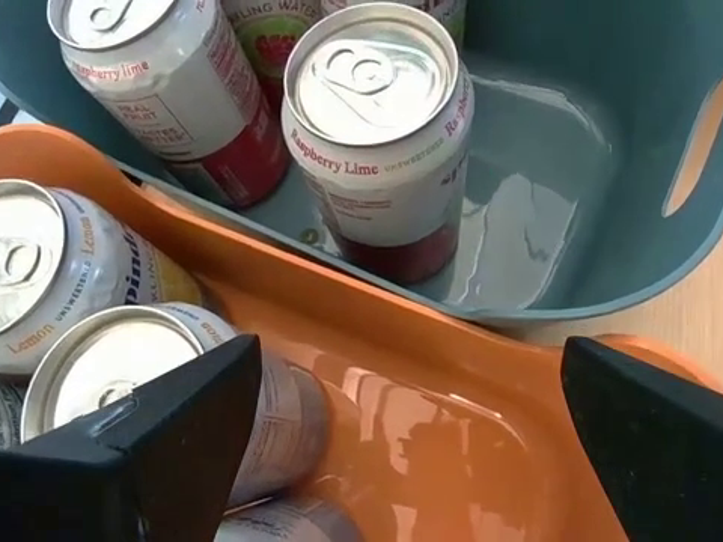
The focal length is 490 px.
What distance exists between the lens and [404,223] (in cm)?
18.1

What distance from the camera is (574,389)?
100mm

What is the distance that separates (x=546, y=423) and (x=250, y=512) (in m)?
0.129

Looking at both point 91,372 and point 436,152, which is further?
point 436,152

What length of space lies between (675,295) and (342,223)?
16.8 cm

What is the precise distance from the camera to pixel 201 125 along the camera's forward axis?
209mm

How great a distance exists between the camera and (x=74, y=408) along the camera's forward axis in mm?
128

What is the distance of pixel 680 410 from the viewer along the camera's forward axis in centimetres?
7.1

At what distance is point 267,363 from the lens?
15.9 centimetres

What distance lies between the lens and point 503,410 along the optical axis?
0.737ft

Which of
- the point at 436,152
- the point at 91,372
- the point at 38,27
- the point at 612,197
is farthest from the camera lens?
the point at 612,197

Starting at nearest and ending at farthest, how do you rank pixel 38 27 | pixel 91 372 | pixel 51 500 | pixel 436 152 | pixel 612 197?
1. pixel 51 500
2. pixel 91 372
3. pixel 436 152
4. pixel 38 27
5. pixel 612 197

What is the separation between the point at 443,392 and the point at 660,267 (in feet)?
0.403

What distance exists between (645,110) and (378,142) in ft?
0.533

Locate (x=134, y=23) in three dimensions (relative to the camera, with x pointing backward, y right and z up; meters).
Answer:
(-0.172, -0.081, 0.089)

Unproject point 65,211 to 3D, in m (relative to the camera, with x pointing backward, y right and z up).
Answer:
(-0.152, -0.094, 0.019)

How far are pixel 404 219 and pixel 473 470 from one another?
0.404 ft

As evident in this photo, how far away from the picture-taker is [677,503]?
7.2 centimetres

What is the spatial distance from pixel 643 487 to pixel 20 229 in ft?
0.582

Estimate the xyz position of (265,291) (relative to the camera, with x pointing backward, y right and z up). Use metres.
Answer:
(-0.235, -0.046, -0.010)

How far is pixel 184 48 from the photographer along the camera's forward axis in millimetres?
179

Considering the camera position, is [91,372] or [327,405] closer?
[91,372]

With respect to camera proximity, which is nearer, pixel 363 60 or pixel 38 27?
pixel 363 60
